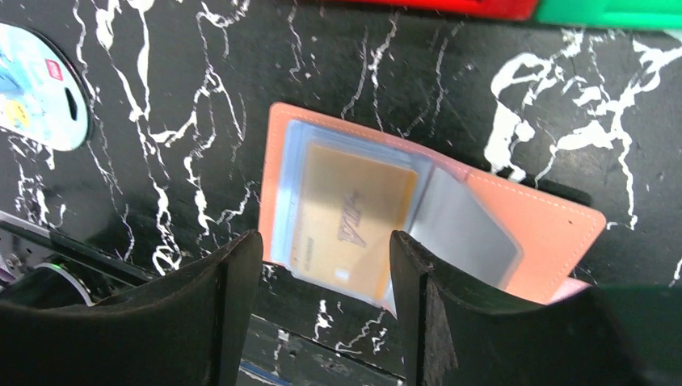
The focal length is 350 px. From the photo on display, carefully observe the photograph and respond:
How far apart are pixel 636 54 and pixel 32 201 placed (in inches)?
16.42

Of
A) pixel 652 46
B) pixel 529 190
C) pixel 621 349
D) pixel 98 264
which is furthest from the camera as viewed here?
pixel 98 264

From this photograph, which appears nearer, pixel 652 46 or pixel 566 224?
pixel 652 46

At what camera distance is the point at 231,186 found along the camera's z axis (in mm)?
217

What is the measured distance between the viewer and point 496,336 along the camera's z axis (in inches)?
2.00

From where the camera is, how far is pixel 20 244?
0.335 m

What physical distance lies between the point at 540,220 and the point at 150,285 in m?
0.156

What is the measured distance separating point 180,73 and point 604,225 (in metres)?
0.224

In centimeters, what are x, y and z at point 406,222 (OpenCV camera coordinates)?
(3.2, 1.5, 17.5)

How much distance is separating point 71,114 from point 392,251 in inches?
9.15

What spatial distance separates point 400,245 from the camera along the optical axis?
0.124 m

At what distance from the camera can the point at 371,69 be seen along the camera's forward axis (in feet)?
0.518

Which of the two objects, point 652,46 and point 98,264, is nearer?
point 652,46

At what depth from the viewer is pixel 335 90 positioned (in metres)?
0.168

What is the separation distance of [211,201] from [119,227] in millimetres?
105

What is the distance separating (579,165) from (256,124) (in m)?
0.155

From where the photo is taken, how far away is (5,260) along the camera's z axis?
1.185 feet

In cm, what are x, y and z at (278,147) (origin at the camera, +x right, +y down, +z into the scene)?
(-3.4, -2.5, 18.9)

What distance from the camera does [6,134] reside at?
271 mm

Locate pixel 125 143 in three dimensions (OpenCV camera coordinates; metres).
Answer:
(-0.143, -0.033, 0.231)

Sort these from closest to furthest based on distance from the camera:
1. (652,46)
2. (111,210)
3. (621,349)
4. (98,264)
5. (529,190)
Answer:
(621,349), (652,46), (529,190), (111,210), (98,264)

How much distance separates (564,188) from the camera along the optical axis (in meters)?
0.153

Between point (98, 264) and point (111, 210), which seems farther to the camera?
point (98, 264)
